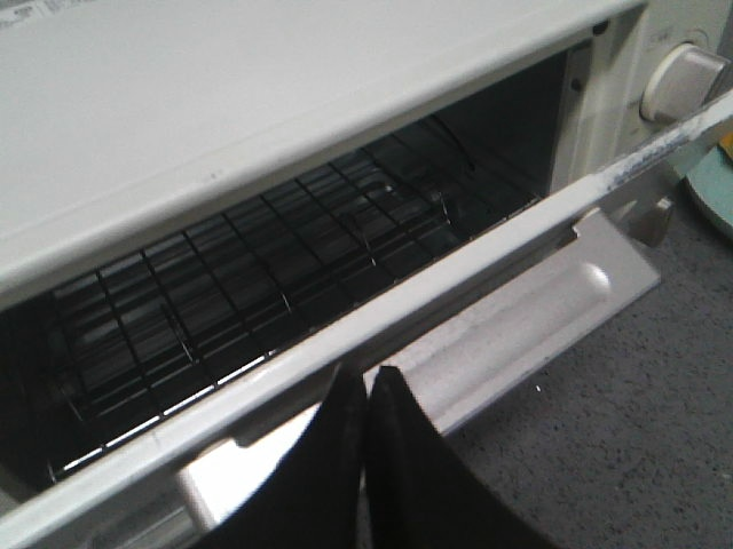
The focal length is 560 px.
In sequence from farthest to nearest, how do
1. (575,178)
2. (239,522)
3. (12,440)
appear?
(575,178) → (12,440) → (239,522)

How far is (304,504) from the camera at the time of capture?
0.223 ft

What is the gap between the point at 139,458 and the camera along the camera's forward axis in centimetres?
15.7

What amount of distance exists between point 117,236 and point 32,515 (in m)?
0.08

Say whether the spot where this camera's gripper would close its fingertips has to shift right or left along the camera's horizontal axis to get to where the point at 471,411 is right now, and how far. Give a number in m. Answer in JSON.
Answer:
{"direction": "right", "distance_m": 0.032}

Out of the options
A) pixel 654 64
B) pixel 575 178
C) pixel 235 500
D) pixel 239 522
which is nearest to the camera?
pixel 239 522

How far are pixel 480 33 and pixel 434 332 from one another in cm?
10.9

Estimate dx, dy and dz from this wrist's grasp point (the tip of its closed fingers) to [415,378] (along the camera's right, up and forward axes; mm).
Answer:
(16, -7, 64)

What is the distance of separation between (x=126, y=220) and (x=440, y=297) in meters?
0.10

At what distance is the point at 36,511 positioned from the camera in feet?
0.50

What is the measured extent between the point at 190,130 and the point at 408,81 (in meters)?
0.07

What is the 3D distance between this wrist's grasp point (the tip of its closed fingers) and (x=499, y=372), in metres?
0.08

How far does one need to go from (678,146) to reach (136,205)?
213 millimetres

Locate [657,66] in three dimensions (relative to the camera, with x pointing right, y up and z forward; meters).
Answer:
(0.120, 0.076, 0.235)

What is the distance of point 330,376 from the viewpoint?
0.18 m

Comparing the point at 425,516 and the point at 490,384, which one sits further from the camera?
the point at 490,384

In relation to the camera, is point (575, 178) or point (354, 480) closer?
point (354, 480)

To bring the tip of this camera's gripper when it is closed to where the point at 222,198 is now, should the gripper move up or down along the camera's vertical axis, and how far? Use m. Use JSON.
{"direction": "up", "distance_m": 0.049}

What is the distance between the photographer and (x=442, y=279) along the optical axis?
0.602ft

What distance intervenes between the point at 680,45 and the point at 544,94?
0.188ft

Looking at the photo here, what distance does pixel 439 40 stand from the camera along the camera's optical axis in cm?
20.5

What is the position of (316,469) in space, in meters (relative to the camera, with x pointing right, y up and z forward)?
(-0.007, -0.029, 0.076)

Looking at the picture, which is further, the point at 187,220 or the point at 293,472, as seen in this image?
the point at 187,220

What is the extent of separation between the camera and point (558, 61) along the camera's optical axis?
24.8 cm

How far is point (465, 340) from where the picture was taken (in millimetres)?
186

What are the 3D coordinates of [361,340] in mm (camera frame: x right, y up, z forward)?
(-2, -27, 175)

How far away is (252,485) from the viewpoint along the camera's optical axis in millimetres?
162
